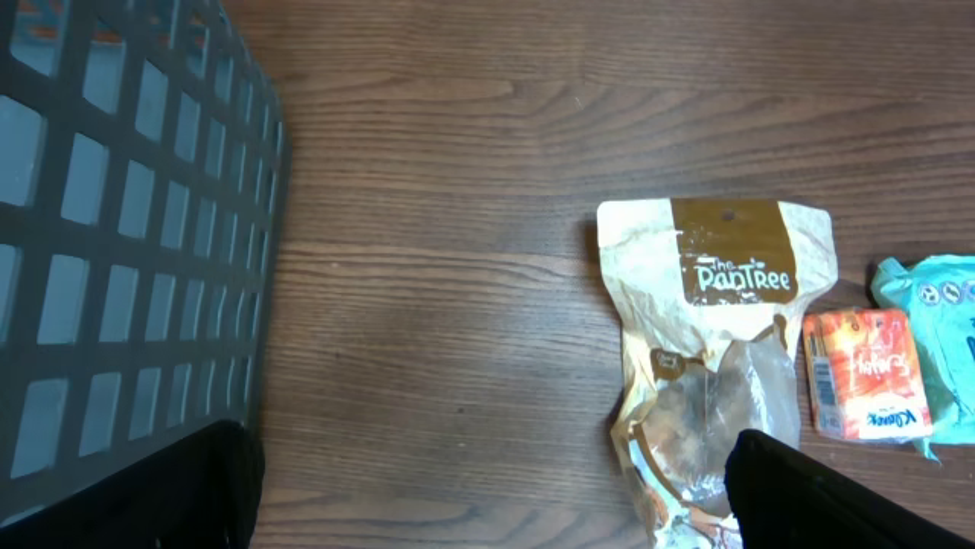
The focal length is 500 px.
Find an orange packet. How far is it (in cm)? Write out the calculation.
Position in the image: (861, 353)
Edge pixels: (858, 311), (875, 440)
Apparent size = sqrt((875 - 858)**2 + (440 - 311)**2) = 130 px
True size ~ 7.5 cm
Depth = focal length * true size / apparent size = 500 * 7.5 / 130 = 28.8 cm
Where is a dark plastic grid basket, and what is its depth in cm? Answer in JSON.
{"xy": [147, 147], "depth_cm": 17.6}
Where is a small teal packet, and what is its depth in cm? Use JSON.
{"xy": [930, 290], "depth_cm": 29.9}
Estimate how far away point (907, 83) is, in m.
0.340
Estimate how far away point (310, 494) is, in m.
0.317
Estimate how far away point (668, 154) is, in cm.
33.7
